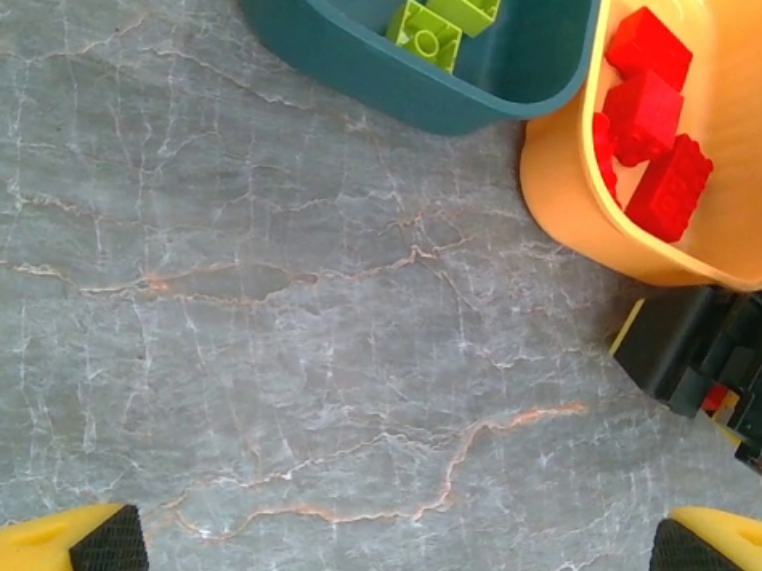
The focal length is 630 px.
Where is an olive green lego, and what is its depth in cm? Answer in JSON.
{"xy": [417, 29], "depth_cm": 30.6}
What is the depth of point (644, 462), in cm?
37.1
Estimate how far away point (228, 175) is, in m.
0.273
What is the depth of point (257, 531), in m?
0.263
